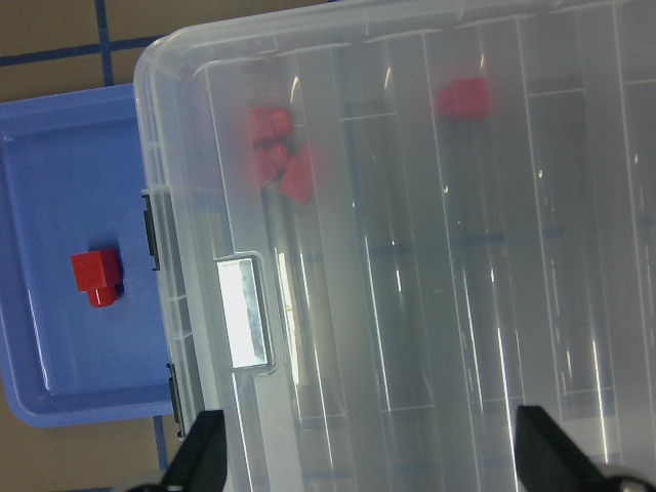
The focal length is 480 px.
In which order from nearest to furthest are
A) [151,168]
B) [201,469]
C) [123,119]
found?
[201,469]
[151,168]
[123,119]

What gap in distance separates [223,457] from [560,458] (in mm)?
94

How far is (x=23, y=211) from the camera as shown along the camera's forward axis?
19.82 inches

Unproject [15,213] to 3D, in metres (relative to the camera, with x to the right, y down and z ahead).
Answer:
(-0.334, -0.036, 0.503)

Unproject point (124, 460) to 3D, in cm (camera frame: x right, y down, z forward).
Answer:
(-22.6, 23.3, 52.0)

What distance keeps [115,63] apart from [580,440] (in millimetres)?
618

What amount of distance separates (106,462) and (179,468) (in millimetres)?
495

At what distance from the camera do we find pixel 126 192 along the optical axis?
0.496 meters

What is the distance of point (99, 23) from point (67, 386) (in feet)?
1.272

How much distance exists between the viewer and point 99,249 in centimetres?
50.3

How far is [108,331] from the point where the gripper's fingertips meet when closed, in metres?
0.431

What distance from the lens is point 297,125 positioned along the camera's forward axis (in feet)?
1.542

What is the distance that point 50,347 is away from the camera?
1.686 feet

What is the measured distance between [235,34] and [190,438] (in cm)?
28.0

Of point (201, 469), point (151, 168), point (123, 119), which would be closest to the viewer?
point (201, 469)

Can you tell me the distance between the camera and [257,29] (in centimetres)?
32.3

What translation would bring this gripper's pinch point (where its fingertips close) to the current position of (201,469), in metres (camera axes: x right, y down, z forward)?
(-0.045, -0.002, -0.041)

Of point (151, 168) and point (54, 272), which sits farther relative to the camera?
point (54, 272)

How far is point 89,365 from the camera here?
51.3cm

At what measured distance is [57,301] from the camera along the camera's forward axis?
1.671 ft

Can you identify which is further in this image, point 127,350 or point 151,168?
point 127,350

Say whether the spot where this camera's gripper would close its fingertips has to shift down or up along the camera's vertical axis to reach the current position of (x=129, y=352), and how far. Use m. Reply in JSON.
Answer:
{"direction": "down", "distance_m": 0.054}

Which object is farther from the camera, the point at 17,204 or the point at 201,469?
the point at 17,204

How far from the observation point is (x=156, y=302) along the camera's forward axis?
0.503 m

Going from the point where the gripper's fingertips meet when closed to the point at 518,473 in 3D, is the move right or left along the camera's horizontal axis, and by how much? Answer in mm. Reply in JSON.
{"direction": "right", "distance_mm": 45}

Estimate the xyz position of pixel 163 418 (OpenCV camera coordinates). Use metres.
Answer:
(-0.181, 0.185, 0.513)

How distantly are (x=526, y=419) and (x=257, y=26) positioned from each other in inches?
11.52
